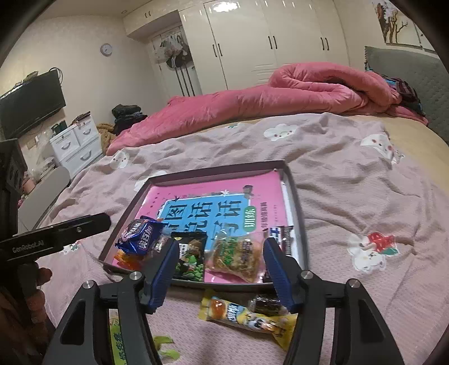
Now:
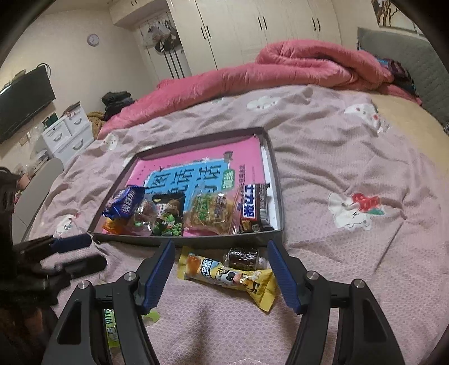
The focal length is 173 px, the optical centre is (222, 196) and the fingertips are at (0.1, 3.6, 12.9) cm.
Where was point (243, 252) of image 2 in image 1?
[269, 298]
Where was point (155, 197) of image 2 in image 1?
[174, 234]
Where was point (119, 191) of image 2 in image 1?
[135, 223]
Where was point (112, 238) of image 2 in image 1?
[125, 272]
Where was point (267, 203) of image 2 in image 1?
[290, 246]
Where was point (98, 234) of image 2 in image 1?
[109, 265]
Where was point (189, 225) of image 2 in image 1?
[211, 266]
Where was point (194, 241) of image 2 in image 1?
[219, 286]
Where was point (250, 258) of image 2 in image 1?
[275, 304]
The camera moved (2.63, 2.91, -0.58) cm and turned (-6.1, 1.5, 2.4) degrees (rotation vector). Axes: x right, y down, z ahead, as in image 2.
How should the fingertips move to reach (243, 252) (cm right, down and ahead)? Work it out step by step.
In image 1: (269, 298)
Lens distortion: too large to triangulate
Depth by eye: about 16.4 cm
Right of the camera: about 2.1 cm
Down from the camera: about 5.6 cm
Offset = (right, down, depth) - fingertips = (2.1, 5.6, 16.4) - (0.1, 3.6, 12.9) = (2.0, 2.0, 3.5) cm
Would the fingertips close on that exact spot? no
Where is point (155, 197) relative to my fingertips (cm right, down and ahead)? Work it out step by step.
In image 1: (174, 234)
Lens distortion: too large to triangulate
Depth by eye: about 23.1 cm
Right of the camera: about -9.4 cm
Down from the camera: about 0.1 cm
Offset = (right, down, depth) - fingertips = (-9.4, 0.1, 23.1) - (0.1, 3.6, 12.9) = (-9.5, -3.5, 10.2) cm
Would the fingertips close on that exact spot? no
